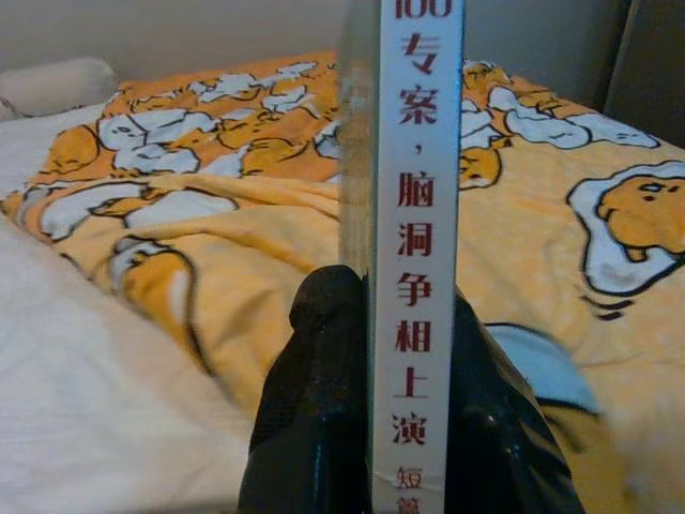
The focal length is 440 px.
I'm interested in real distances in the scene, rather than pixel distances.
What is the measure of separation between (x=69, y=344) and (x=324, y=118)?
1.799ft

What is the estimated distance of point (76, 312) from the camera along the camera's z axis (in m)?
0.431

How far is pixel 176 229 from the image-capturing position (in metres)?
0.391

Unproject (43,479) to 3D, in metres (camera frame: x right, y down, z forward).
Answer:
(-0.206, 0.149, 0.296)

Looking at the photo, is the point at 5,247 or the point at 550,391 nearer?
the point at 550,391

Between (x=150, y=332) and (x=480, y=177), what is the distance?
1.327 feet

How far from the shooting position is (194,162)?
0.690 metres

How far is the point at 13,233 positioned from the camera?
1.907ft

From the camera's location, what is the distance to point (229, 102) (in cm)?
92.4

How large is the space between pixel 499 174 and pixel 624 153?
16.0 centimetres

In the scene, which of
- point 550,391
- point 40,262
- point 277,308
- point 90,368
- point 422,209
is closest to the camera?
point 422,209

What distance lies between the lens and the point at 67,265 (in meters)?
0.502

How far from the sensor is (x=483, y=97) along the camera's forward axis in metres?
0.770

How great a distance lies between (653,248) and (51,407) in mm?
523

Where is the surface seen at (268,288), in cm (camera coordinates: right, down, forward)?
(-5.7, 2.1, 31.8)

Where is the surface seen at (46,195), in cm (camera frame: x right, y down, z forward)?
(-39.8, -8.5, 57.4)

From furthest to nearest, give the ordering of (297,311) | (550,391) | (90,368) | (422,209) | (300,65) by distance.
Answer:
(300,65) → (90,368) → (550,391) → (297,311) → (422,209)

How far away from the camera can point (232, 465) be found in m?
0.287

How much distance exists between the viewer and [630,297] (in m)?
0.349

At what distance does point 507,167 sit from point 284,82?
64.8 cm

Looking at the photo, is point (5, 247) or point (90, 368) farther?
point (5, 247)
